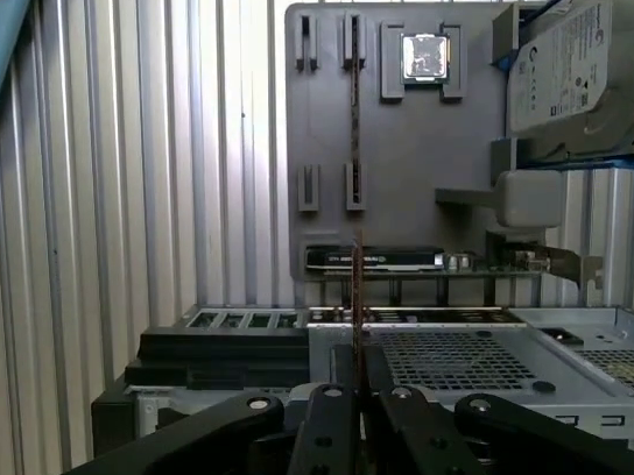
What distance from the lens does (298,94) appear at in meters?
0.352

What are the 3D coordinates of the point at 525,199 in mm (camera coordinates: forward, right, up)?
(227, 103, 19)

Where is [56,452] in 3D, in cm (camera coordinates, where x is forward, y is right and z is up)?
(39.2, -22.2, -18.3)

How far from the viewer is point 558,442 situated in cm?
8.8

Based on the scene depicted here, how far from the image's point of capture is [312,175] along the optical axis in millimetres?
343

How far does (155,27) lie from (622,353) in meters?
0.413

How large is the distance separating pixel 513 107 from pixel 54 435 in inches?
18.01

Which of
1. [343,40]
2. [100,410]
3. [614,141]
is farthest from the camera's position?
[343,40]

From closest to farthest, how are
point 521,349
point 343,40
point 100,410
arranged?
point 100,410 → point 521,349 → point 343,40

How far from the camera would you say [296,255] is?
368 mm

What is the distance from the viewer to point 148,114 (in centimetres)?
36.0

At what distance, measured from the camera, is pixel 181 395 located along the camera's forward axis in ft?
0.708

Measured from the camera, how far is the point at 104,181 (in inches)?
14.35

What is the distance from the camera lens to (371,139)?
35.5 centimetres

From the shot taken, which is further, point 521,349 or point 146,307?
point 146,307

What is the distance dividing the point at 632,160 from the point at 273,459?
22.6 cm

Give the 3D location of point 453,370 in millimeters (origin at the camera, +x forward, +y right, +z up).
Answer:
(248, 74, -72)

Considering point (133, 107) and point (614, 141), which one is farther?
point (133, 107)

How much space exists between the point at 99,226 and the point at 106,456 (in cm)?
31.8

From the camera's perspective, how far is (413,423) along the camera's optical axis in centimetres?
9.5

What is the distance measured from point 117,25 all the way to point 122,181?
12.0 centimetres

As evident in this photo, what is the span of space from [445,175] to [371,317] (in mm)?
125

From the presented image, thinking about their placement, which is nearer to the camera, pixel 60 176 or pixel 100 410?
pixel 100 410
